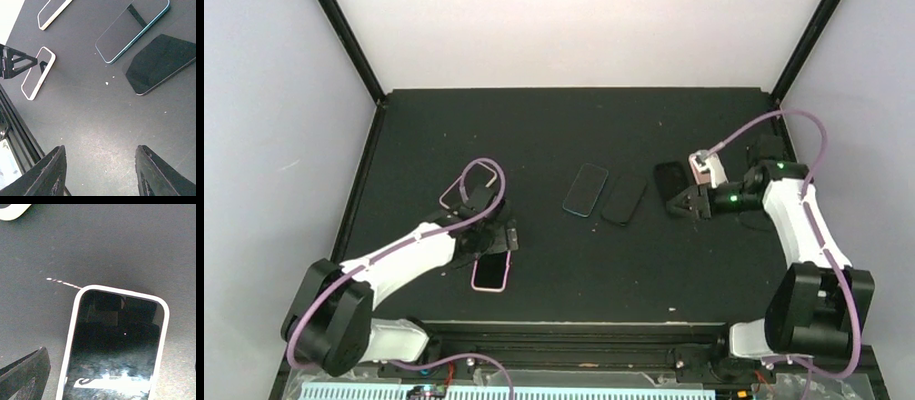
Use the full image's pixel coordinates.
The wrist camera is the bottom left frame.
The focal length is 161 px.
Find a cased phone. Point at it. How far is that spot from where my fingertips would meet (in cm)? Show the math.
Where the fingertips would meet: at (122, 358), depth ≈ 9.6 cm
Cased phone: at (117, 347), depth ≈ 12.8 cm
Forward = object depth − fingertip depth = 12.8 − 9.6 = 3.2 cm
Right of the fingertips ≈ -0.4 cm
Down from the fingertips ≈ 0.2 cm
Total distance = √(forward² + right² + down²) = √(3.2² + (-0.4)² + 0.2²) = 3.2 cm
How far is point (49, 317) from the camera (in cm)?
13.2
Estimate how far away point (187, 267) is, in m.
0.143
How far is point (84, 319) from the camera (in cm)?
12.5
